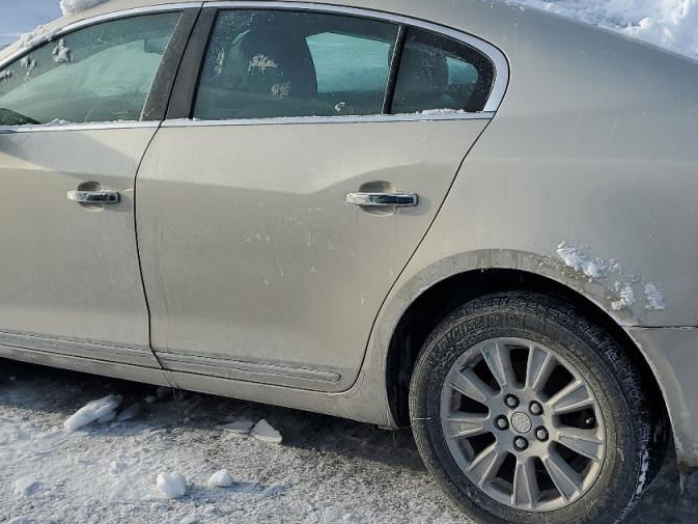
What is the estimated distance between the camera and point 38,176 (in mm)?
3863

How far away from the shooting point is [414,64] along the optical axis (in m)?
3.18

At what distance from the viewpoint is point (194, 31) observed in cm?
367

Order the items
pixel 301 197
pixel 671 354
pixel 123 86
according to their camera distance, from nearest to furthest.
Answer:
pixel 671 354 → pixel 301 197 → pixel 123 86

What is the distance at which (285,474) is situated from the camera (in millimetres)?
3625

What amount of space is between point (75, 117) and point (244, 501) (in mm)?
1571

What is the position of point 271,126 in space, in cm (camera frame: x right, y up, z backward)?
(-26, 45, -340)

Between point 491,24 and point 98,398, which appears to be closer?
point 491,24

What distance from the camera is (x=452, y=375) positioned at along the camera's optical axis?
306 centimetres

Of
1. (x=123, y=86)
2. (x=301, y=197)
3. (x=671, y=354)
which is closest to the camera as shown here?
(x=671, y=354)

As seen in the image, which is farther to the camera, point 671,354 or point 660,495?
point 660,495

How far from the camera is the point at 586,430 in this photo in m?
2.91

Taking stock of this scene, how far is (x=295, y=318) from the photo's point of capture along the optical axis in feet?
11.1

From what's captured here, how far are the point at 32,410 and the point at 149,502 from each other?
105 cm

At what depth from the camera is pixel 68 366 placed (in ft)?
13.3

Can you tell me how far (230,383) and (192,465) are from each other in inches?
13.7

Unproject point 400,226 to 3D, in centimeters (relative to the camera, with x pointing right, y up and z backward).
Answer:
(16, 11, -307)

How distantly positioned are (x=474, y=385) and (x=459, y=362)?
0.08 metres

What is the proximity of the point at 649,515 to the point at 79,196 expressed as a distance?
2.24 m

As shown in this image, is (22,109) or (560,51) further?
(22,109)

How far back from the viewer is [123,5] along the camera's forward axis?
388 centimetres

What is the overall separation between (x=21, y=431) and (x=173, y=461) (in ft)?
2.39

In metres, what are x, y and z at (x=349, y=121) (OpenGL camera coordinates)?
(0.00, 0.44, -3.24)
